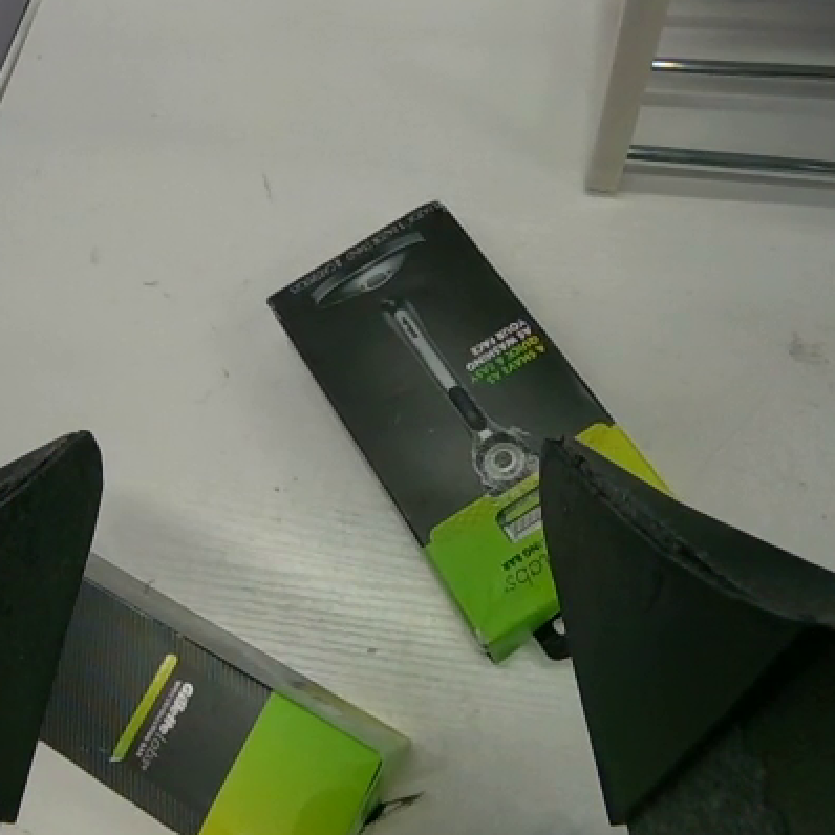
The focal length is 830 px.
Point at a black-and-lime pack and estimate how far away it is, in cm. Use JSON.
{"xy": [450, 387], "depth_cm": 36.1}
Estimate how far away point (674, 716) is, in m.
0.089
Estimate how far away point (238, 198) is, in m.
0.479
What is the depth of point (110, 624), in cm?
29.8
